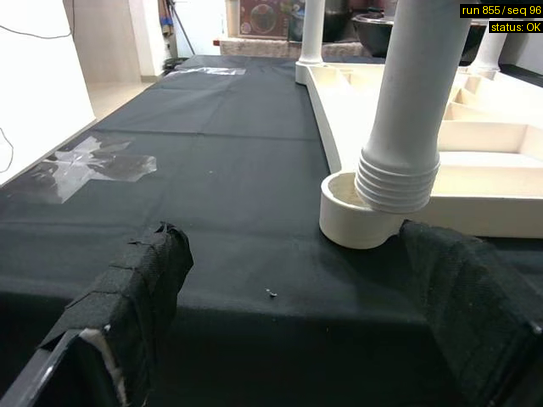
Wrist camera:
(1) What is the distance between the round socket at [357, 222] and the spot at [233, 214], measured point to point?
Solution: about 10.3 cm
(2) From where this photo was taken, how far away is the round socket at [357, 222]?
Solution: about 22.4 cm
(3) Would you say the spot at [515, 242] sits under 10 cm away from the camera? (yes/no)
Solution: no
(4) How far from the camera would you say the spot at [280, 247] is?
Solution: about 24.2 cm
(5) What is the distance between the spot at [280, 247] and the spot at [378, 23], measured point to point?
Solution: about 90.5 cm
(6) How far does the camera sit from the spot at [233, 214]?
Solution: about 27.9 cm
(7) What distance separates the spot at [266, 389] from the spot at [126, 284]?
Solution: about 16.2 cm
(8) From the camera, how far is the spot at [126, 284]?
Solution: about 6.9 cm
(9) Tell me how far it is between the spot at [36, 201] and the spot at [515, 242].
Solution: about 37.0 cm
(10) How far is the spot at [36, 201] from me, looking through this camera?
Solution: about 28.8 cm
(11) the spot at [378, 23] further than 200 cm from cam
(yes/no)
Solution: no
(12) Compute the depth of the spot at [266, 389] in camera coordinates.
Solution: about 20.1 cm
